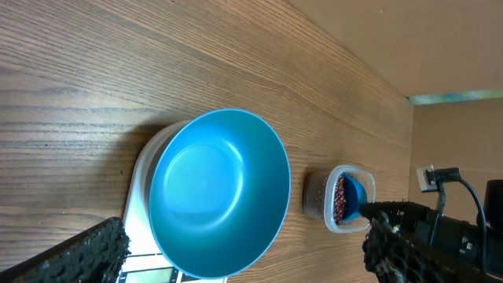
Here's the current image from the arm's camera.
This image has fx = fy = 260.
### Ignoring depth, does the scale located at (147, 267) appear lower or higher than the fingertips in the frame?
lower

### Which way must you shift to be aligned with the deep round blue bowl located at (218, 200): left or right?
left

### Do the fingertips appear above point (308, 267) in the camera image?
yes

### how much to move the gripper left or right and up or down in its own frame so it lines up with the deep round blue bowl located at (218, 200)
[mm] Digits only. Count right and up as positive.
[-41, -131]

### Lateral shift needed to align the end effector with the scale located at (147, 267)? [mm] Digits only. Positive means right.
-116

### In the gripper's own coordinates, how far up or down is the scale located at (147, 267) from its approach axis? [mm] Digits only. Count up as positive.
-176

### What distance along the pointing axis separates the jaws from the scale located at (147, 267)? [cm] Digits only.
12.0

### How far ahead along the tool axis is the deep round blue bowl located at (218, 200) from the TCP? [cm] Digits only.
18.1

